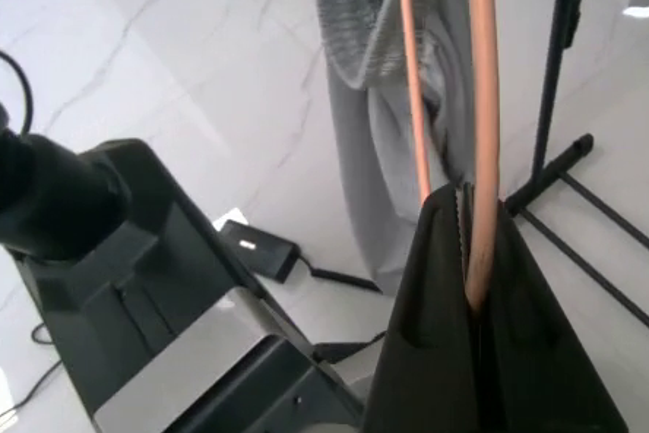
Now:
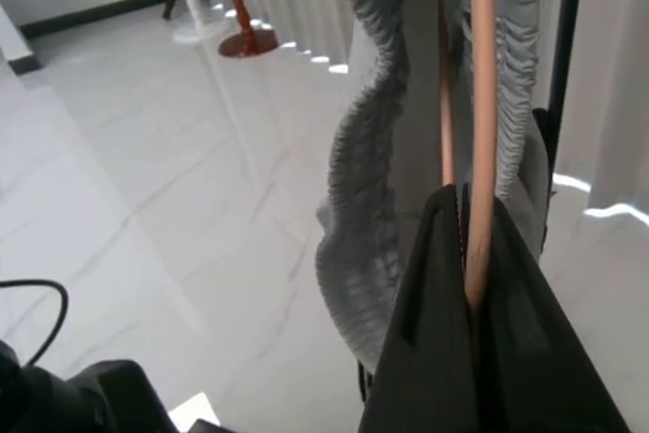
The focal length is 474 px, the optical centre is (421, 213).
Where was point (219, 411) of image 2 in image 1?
[248, 213]
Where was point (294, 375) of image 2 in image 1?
[316, 180]
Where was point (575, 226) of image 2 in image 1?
[610, 28]
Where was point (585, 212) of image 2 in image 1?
[624, 12]
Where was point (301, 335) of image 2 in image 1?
[320, 143]
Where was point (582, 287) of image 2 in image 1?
[611, 94]
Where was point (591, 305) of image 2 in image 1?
[619, 112]
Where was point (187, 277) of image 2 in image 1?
[200, 87]
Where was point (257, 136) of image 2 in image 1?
out of view
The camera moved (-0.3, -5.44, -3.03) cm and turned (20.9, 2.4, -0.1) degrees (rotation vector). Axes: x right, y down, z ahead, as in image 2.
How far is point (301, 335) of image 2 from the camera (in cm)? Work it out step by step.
Match in image 1: (320, 143)
Lens distortion: small
Without the rotation = (320, 143) rotated by (-20.9, -2.4, 0.1) degrees = (297, 318)
Disparity in y = 318 - 335 = -17 px
Pixels from centre = 318 - 213 = 105 px
Depth = (focal length × move down - pixels from centre × move ahead) / disparity = (474 × (-5.44) - 105 × (-3.03)) / (-17) = (-2578.56 - (-318.15)) / (-17) = -2260.41 / (-17) = 133.0 cm
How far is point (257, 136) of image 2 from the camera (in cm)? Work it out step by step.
Match in image 1: out of view, so can't triangulate
Depth ≈ 208.5 cm
